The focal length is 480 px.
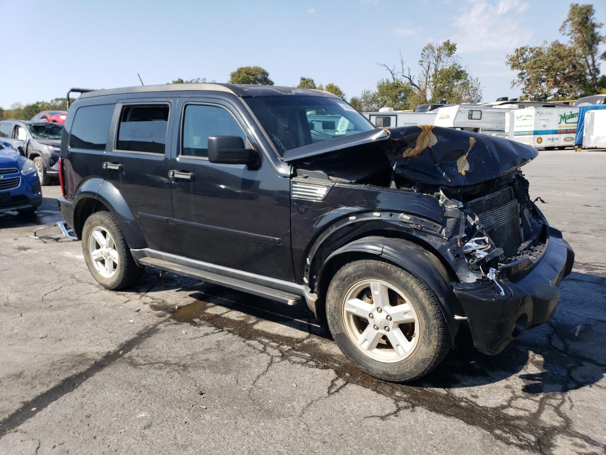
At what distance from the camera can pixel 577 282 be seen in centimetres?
515

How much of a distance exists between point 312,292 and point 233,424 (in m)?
1.17

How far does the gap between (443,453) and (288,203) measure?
1.95 m

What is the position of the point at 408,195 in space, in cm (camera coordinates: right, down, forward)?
(69, -21, 314)

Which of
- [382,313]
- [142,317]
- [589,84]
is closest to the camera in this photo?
[382,313]

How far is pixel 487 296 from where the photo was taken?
281 cm

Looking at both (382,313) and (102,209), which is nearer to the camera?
(382,313)

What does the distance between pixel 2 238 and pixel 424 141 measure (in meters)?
7.45

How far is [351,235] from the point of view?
3.38 metres

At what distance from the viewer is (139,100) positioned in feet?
15.4

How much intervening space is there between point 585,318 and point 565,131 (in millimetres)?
25480

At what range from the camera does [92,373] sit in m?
3.53

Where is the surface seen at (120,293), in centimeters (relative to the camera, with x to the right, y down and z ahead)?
(-201, 72, 528)

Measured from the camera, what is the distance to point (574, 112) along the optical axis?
84.2 feet

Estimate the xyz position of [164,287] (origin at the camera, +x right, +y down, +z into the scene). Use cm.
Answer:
(-158, 68, 543)

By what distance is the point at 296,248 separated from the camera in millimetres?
3648

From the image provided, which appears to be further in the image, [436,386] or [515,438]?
[436,386]

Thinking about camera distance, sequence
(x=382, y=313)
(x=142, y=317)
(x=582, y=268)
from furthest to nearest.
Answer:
(x=582, y=268), (x=142, y=317), (x=382, y=313)

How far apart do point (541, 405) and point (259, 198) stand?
2.40 metres

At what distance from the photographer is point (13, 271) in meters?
6.06

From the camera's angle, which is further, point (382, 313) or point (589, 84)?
point (589, 84)

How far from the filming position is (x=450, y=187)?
10.5 feet

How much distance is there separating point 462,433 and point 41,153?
13.7 m
